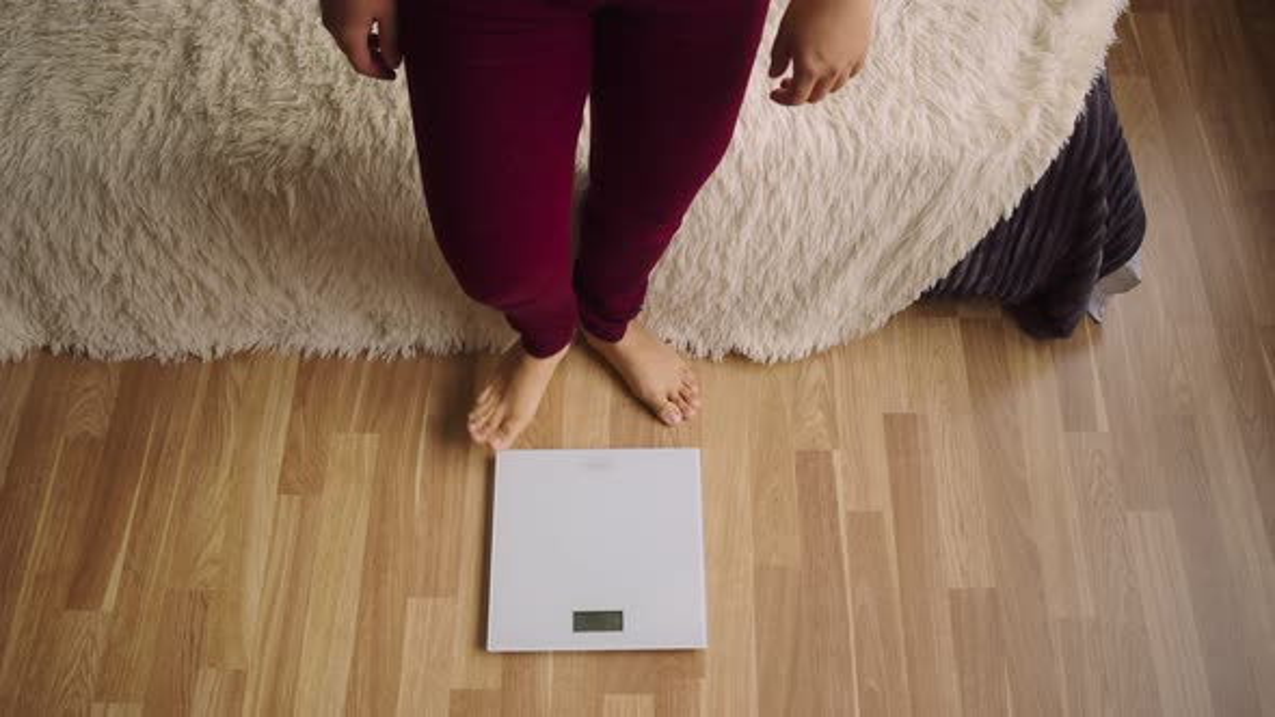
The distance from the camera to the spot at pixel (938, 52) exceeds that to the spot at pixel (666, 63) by 0.47m.
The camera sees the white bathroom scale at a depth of 2.04m.
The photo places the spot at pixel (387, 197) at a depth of 1.96m.
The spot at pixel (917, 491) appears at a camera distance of 2.10m.
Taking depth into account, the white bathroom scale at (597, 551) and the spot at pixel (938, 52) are 0.83m apart.
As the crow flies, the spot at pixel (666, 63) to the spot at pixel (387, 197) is 0.60m.
